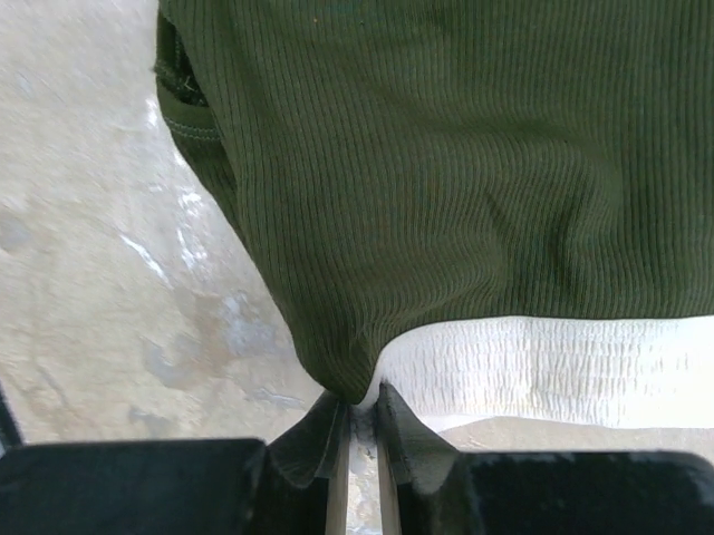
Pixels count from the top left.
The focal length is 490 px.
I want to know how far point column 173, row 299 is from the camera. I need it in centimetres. 16.1 cm
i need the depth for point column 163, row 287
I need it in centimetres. 15.9 cm
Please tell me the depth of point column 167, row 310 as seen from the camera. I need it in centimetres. 16.2 cm
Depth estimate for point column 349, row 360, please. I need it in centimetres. 13.8 cm
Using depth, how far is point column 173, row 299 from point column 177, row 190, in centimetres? 3.6 cm
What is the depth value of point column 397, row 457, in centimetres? 8.5 cm
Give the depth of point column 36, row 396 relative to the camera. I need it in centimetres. 17.1 cm
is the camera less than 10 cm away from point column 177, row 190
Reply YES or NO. NO
